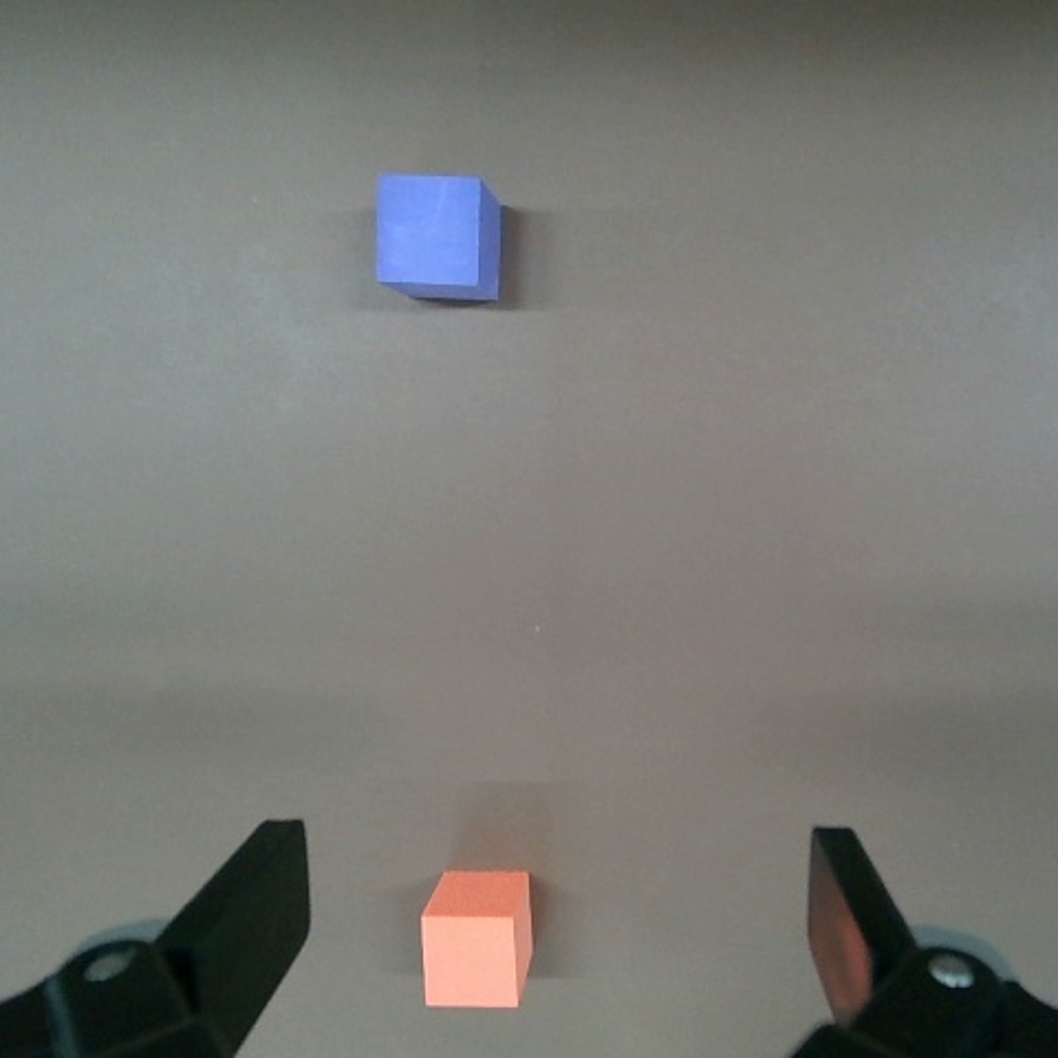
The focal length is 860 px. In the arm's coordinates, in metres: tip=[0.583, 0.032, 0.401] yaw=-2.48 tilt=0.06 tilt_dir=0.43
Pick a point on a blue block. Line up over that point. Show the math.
Blue block: at (437, 221)
Going straight down, the gripper lands at: (635, 560)
Offset right in the image ≈ -0.109 m
Offset up in the image ≈ 0.204 m
Image right, in the arm's axes = (cos(yaw), sin(yaw)) = (cos(-2.48), sin(-2.48)) = (-0.789, -0.614)
Image up, in the arm's axes = (-sin(yaw), cos(yaw)) = (0.614, -0.789)
Move = offset right * image right + offset up * image up = -0.109 * (-0.789, -0.614) + 0.204 * (0.614, -0.789) = (0.211, -0.094) m
New position = tip + move = (0.583, 0.032) + (0.211, -0.094) = (0.794, -0.062) m
Length of the move = sqrt(0.211^2 + (-0.094)^2) = 0.231 m
Already lined up (within 0.02 m)? 0.231 >= 0.02, so no
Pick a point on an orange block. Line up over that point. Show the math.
Orange block: at (477, 924)
Going straight down, the gripper lands at: (635, 560)
Offset right in the image ≈ -0.101 m
Offset up in the image ≈ -0.228 m
Image right, in the arm's axes = (cos(yaw), sin(yaw)) = (cos(-2.48), sin(-2.48)) = (-0.789, -0.614)
Image up, in the arm's axes = (-sin(yaw), cos(yaw)) = (0.614, -0.789)
Move = offset right * image right + offset up * image up = -0.101 * (-0.789, -0.614) + (-0.228) * (0.614, -0.789) = (-0.060, 0.242) m
New position = tip + move = (0.583, 0.032) + (-0.060, 0.242) = (0.523, 0.274) m
Length of the move = sqrt((-0.060)^2 + 0.242^2) = 0.249 m
Already lined up (within 0.02 m)? 0.249 >= 0.02, so no
